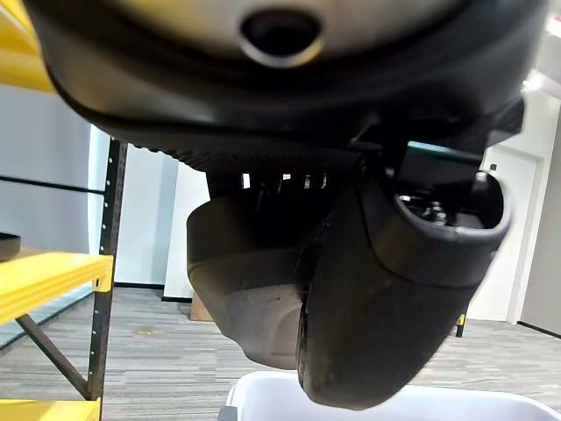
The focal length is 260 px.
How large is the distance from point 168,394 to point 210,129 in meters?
1.170

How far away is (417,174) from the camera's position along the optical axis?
0.221ft

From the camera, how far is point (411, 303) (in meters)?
0.073

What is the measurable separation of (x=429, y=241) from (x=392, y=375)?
58mm

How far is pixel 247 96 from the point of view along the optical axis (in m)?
0.056

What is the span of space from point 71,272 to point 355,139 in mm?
660

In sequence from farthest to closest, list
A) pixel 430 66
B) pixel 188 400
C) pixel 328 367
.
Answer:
pixel 188 400
pixel 328 367
pixel 430 66

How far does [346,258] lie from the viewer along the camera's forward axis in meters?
0.077

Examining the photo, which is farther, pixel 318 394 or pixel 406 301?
pixel 318 394

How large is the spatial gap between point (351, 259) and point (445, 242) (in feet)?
0.078

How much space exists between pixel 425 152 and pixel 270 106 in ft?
0.128

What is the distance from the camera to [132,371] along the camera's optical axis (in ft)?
3.390

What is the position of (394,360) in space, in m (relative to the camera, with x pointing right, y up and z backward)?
(0.034, -0.046, -0.089)

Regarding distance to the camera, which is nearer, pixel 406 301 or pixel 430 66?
pixel 430 66

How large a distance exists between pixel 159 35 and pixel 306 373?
4.58 inches

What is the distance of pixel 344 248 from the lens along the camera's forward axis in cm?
7.7

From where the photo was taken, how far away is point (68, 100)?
0.192 ft

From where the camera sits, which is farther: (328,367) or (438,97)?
(328,367)

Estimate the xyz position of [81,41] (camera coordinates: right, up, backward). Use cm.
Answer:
(-3.7, 3.2, -4.7)

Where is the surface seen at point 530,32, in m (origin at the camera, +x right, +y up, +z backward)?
(0.045, 0.036, -0.048)

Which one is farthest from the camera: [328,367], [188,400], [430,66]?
[188,400]

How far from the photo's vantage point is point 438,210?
68mm

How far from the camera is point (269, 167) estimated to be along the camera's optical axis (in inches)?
3.38
